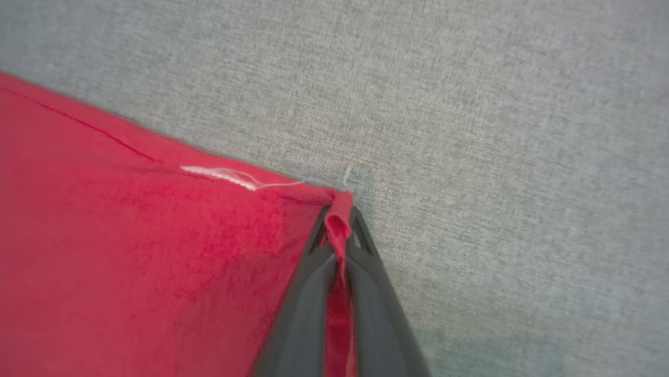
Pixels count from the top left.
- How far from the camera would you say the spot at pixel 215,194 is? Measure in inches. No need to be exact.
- 4 inches
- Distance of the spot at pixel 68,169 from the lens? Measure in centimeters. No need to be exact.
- 10 centimeters
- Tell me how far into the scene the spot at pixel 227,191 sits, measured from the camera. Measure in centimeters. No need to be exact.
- 10 centimeters
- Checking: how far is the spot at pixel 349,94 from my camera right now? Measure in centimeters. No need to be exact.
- 10 centimeters
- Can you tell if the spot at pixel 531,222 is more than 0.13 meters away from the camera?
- No
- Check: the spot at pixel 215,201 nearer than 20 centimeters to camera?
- Yes
